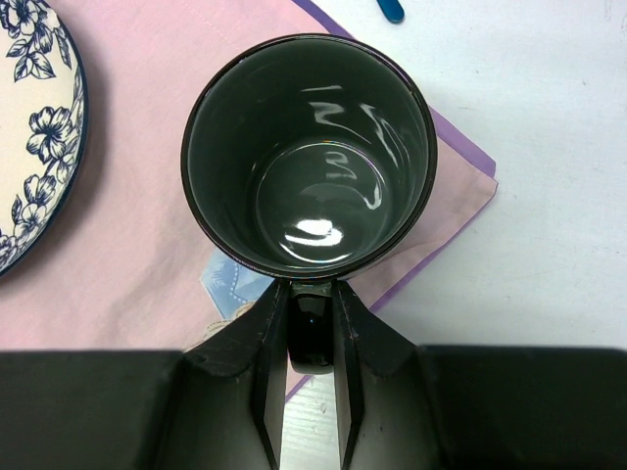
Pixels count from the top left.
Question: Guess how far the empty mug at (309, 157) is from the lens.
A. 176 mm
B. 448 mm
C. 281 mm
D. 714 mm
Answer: A

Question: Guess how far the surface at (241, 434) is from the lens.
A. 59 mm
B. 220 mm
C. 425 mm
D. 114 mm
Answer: A

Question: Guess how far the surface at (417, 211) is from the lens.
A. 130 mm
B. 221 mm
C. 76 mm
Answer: A

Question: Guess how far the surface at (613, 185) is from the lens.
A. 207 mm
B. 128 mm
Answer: A

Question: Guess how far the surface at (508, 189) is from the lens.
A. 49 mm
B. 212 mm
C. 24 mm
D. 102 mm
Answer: B

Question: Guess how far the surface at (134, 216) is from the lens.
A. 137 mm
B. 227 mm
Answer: B

